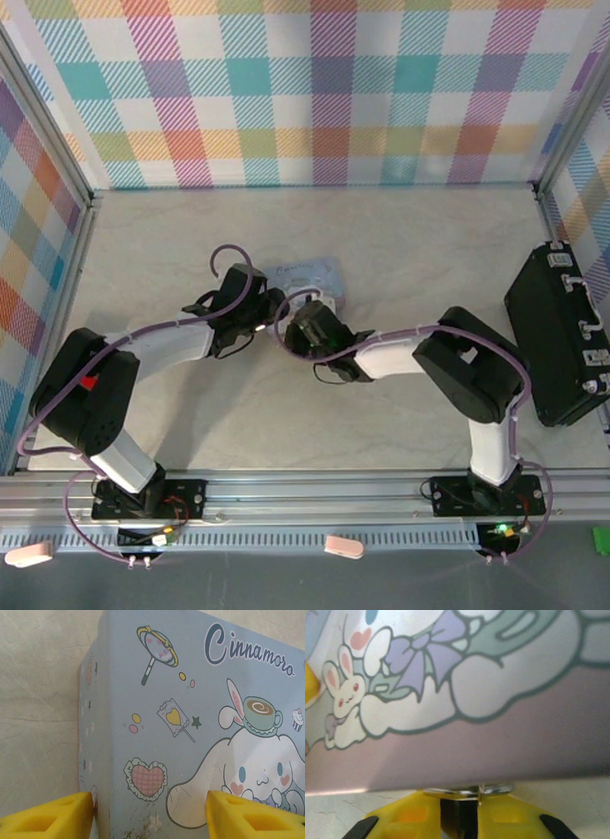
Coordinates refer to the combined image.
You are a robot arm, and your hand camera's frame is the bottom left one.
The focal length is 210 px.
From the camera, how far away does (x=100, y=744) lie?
0.084 m

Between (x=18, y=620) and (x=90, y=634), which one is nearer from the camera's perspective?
(x=18, y=620)

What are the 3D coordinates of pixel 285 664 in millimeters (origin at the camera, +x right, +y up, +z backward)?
(85, 38, -133)

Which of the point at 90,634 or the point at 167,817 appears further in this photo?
the point at 90,634

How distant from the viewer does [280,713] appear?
0.128 metres

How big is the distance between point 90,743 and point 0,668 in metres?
0.077

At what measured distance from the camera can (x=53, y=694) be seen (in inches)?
5.27

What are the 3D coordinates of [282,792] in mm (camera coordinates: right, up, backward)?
(76, -40, -121)

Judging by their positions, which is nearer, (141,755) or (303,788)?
(141,755)

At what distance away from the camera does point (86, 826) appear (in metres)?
0.084

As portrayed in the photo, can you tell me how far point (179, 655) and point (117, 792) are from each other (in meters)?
0.063

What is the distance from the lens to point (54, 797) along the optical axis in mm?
127

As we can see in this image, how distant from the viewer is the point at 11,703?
12.1 cm

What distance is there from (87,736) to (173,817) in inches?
2.29

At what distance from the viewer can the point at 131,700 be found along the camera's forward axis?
0.077 m

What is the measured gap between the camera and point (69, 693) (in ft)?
0.456

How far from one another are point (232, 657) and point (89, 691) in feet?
0.252
